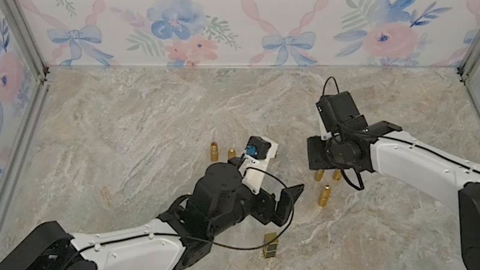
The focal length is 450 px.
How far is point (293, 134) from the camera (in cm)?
110.3
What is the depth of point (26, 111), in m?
1.203
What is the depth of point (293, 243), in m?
0.924
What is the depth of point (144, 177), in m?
1.020
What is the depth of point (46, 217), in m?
0.954
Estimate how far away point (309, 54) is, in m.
1.238
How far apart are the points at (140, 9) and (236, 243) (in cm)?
61.4
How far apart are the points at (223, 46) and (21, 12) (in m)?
0.518
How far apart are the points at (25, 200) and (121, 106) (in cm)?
32.0
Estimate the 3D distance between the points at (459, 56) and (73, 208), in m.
1.079
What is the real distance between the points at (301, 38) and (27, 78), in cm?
75.5
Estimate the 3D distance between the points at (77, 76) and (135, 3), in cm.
27.9
